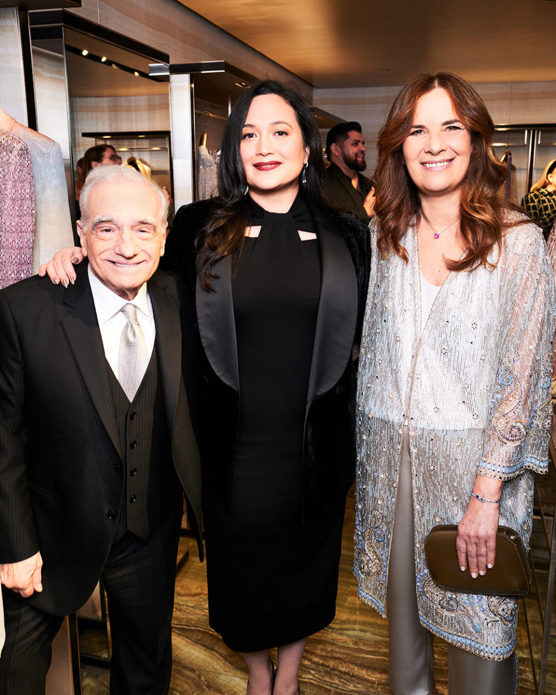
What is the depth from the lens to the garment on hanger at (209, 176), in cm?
343.0
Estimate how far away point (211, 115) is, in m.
3.115
